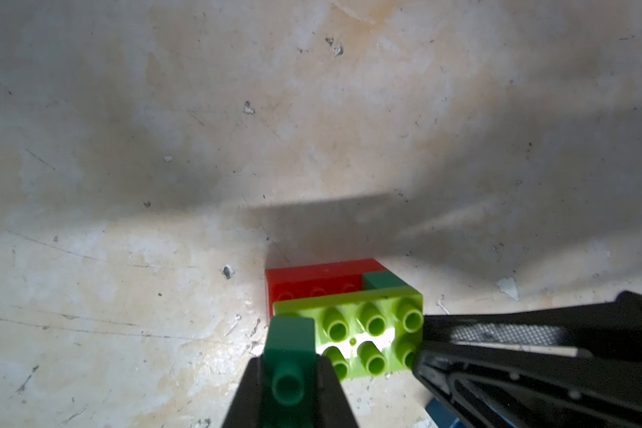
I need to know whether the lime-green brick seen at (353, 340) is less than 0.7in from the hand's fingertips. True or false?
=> false
